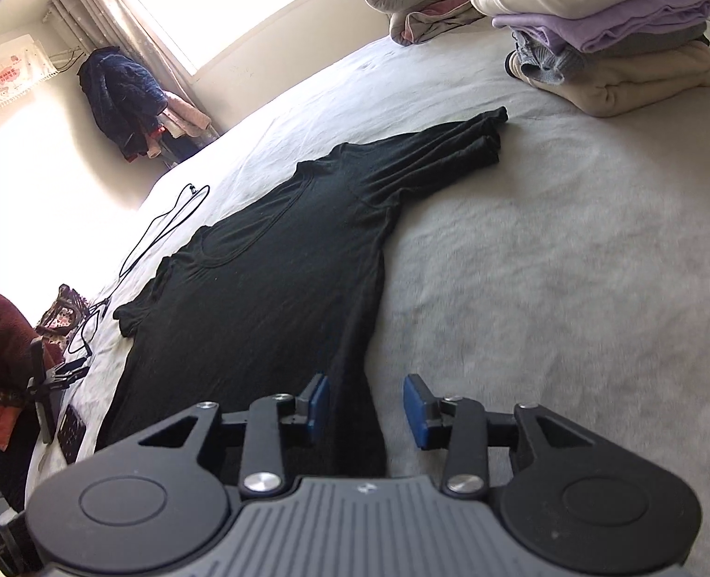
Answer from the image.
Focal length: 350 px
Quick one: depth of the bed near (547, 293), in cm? 14.8 cm
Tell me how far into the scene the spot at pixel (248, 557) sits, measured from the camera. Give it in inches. 1.5 in
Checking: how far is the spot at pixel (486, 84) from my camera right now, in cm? 33.5 cm
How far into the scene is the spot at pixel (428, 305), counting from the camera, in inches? 7.2 in
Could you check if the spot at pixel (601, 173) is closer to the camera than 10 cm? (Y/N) N
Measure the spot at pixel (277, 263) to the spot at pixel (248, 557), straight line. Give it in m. 0.277 m
